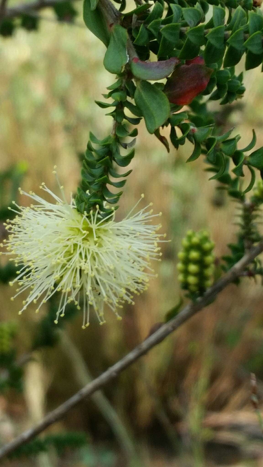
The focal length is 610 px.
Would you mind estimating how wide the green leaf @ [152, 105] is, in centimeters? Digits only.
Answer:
0.7
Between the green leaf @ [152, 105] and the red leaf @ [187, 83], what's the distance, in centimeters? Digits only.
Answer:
1.2
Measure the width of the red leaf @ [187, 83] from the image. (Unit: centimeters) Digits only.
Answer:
0.9
